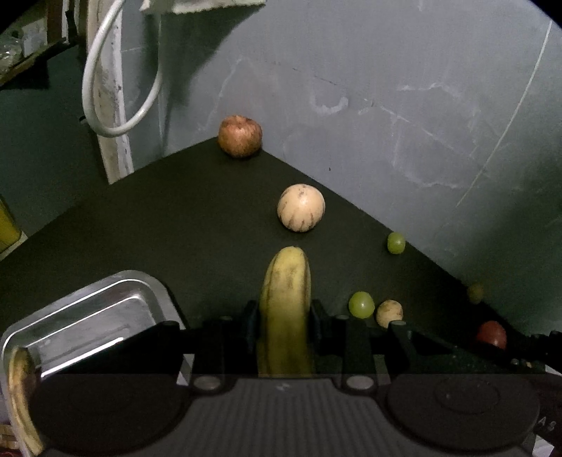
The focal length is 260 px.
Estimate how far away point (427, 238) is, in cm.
30.8
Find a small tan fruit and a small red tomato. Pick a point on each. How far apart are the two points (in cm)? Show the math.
Small tan fruit: pixel (301, 207), depth ~ 26.6 cm
Small red tomato: pixel (490, 332), depth ~ 14.2 cm
Gap across the image ~ 17.3 cm
Depth gap = 26.6 - 14.2 = 12.4 cm
Total distance = sqrt(gap across the image**2 + depth gap**2) = sqrt(17.3**2 + 12.4**2) = 21.3 cm
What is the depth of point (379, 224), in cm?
33.4
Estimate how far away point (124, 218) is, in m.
0.255
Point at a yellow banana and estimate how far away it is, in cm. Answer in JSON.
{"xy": [283, 354], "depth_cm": 12.3}
